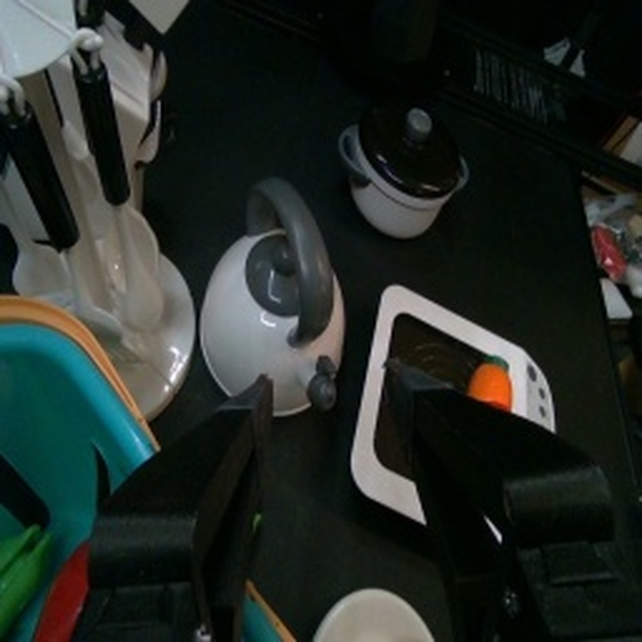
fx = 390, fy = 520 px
<question>Give the depth of point [317, 99] relative to the camera. Roughly is fine.</question>
<answer>57cm from the camera.</answer>
<question>Please verify whether the lens is less than 20cm from point [297, 405].</question>
<answer>no</answer>
<question>what is distance of point [525, 254] to the camera
Roughly is fine.</question>
<answer>Close to 54cm.</answer>
<question>Less than 24cm between the lens and point [485, 209]?</question>
<answer>no</answer>
